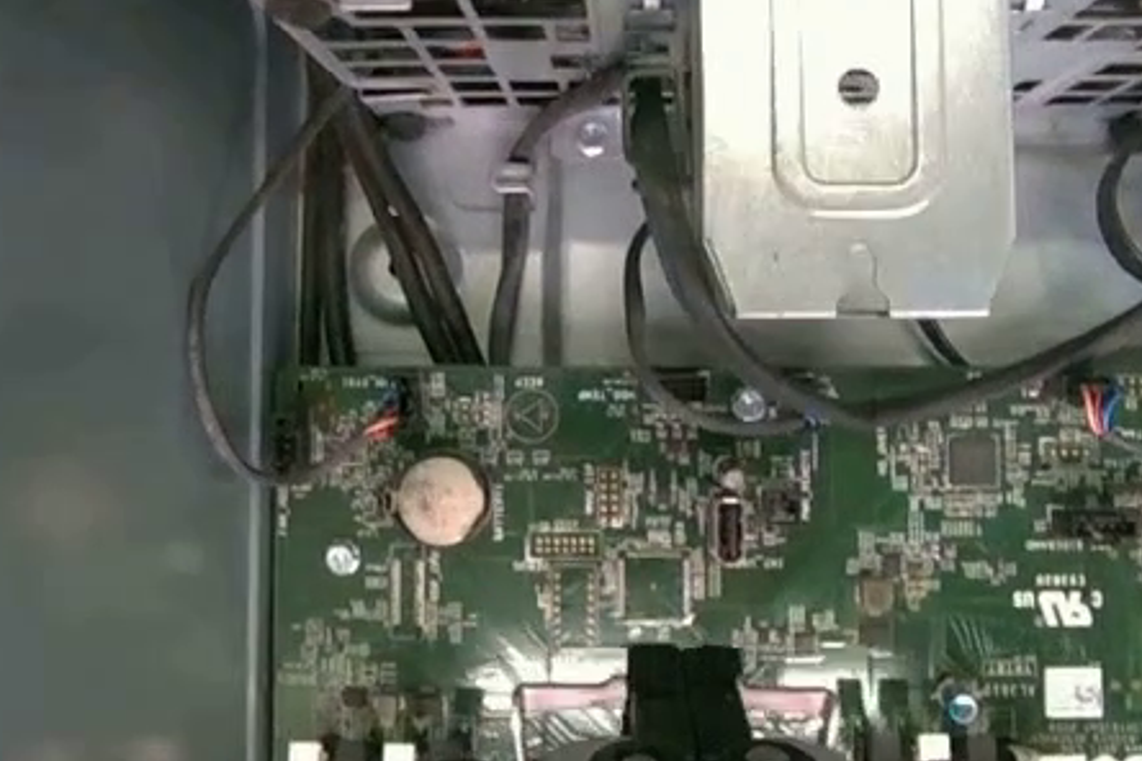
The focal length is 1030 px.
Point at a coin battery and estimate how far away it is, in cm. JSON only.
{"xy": [433, 500], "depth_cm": 23.1}
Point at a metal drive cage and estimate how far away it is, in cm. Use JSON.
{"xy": [852, 70], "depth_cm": 15.8}
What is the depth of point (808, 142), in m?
0.158
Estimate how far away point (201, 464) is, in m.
0.203
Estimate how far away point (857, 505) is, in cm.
23.5
